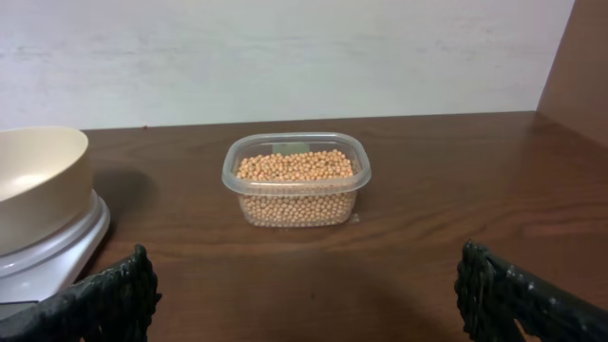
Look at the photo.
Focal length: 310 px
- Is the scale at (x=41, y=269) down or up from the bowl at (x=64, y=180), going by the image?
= down
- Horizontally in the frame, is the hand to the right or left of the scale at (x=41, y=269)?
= right
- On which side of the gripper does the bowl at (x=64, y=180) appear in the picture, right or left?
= left
